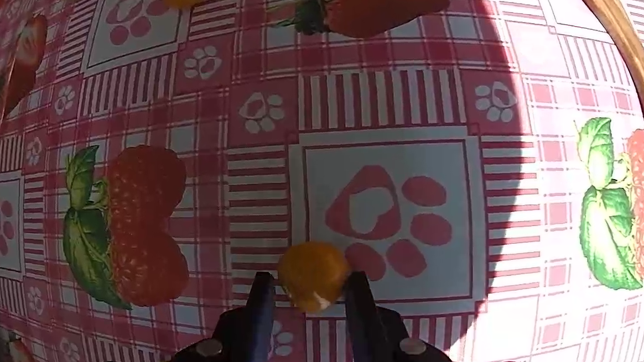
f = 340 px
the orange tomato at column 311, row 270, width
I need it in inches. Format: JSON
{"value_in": 0.9}
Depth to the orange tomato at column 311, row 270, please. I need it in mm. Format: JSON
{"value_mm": 114}
